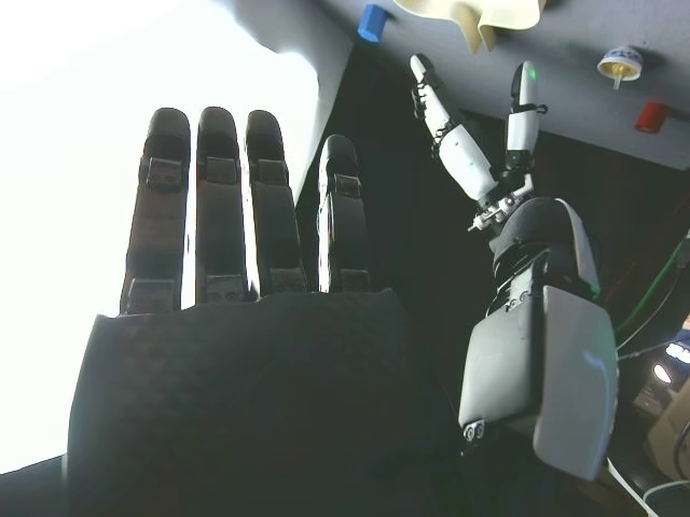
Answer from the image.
(1) In this photo, does the point at (542, 149) lie less than 0.3 m from the point the shot was taken from? Yes or no?
Solution: no
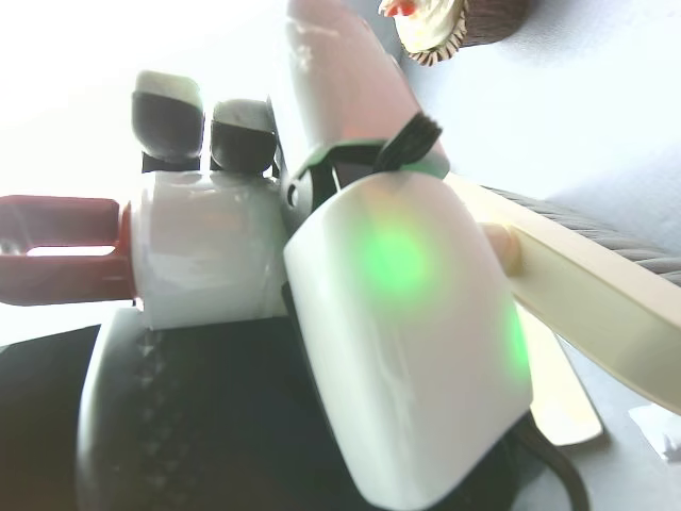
(2) In this photo, does the point at (518, 160) lie less than 0.3 m from the point the shot was taken from? Yes or no?
Solution: yes
